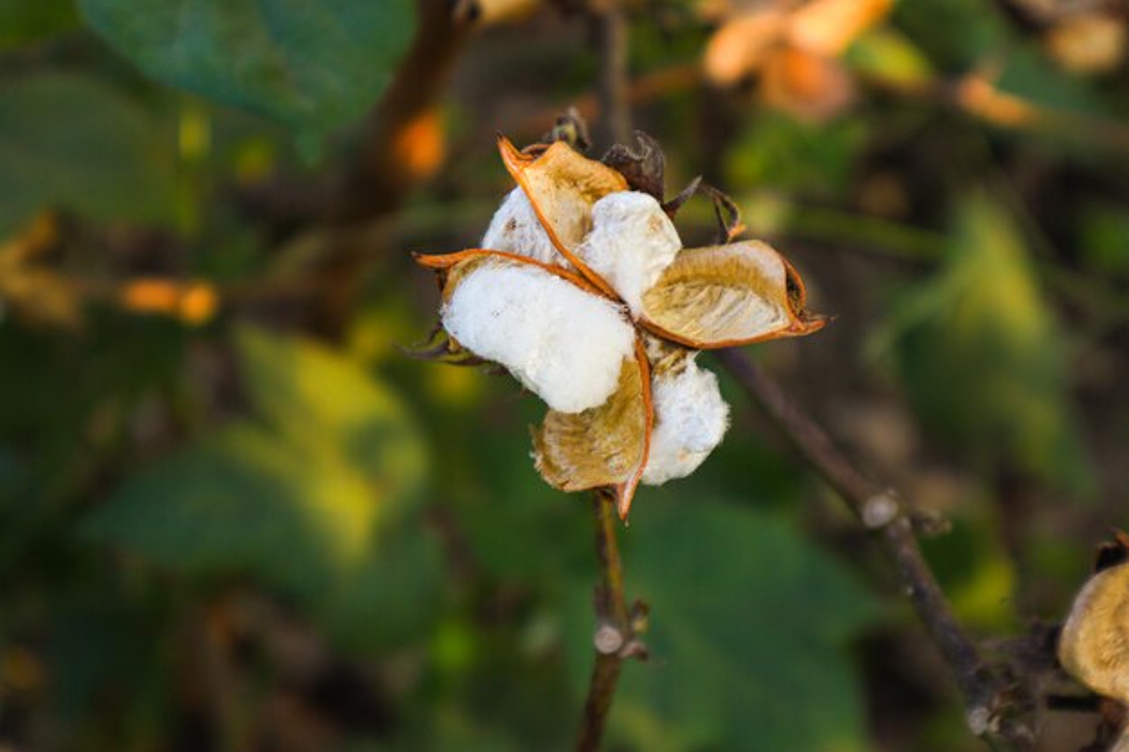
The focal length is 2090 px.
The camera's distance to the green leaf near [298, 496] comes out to 0.560 m.
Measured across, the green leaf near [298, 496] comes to 0.083 m.
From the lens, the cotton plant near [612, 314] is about 0.303 m away.
